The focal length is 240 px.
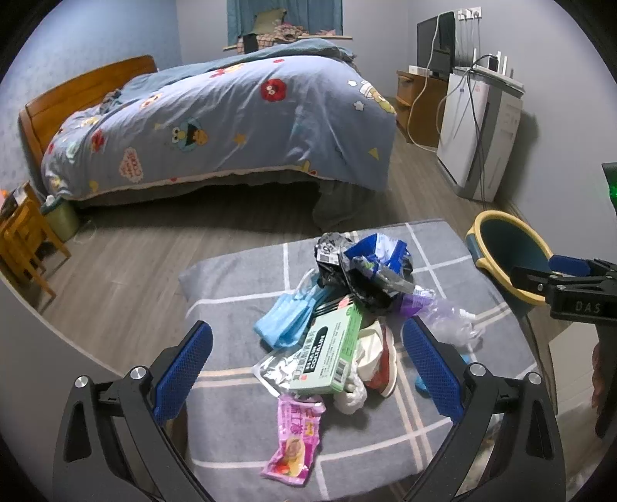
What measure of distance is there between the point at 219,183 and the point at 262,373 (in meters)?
0.695

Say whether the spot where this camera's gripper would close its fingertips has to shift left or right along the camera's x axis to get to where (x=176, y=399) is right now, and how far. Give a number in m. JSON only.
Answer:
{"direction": "left", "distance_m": 0.049}

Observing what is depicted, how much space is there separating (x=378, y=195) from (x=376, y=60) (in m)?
2.507

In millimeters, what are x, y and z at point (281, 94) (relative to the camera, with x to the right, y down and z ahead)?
(-77, -449, 551)

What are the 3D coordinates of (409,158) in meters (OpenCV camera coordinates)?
(0.584, -0.563, 1.216)

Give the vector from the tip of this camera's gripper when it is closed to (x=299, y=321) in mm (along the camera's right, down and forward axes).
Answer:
(-12, 51, 168)

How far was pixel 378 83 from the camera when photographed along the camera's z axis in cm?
235.3

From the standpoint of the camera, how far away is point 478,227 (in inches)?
15.59

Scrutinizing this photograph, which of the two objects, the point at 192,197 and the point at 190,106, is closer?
the point at 190,106

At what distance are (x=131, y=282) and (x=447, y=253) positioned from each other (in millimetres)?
935

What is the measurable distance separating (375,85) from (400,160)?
2040 millimetres

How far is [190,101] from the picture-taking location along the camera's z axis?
1.913 ft

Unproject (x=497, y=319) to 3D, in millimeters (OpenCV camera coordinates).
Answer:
(314, 108, 292)

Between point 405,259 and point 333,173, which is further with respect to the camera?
point 333,173

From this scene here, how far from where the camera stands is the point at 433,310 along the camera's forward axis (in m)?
0.260

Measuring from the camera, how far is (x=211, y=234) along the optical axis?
0.810 m

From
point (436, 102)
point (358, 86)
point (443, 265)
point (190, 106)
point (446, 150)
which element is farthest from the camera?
point (436, 102)

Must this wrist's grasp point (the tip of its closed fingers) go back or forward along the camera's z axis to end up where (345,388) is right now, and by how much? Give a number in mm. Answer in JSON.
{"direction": "forward", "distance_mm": 84}

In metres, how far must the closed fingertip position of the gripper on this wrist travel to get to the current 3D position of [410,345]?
0.058

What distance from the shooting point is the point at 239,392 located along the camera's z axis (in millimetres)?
256

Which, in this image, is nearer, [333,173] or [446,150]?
[333,173]

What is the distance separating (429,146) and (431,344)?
5.579ft

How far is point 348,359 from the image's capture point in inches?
8.91

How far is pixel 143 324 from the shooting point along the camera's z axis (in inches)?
22.08

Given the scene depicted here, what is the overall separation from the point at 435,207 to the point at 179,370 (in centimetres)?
102.5

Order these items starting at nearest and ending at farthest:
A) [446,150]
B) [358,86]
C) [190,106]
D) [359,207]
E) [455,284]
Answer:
[455,284] → [358,86] → [190,106] → [359,207] → [446,150]

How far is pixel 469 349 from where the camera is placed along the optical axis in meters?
0.272
